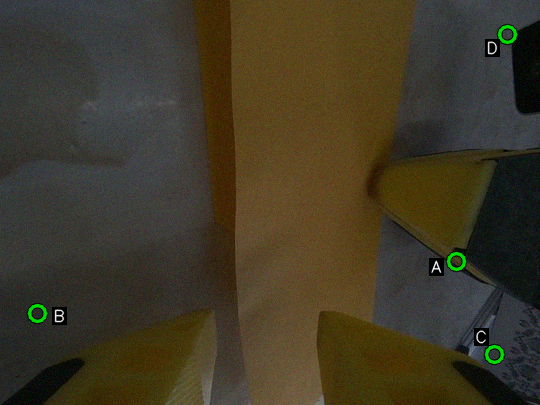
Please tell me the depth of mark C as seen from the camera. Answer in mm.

Measured from the camera, mark C is 618 millimetres away.

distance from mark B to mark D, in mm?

The distance separating mark B and mark D is roughly 313 millimetres.

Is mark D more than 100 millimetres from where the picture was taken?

Yes.

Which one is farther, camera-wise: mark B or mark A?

Of the pair mark B and mark A, the one farther out is mark A.

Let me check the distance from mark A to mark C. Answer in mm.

Going straight from mark A to mark C covers 655 millimetres.

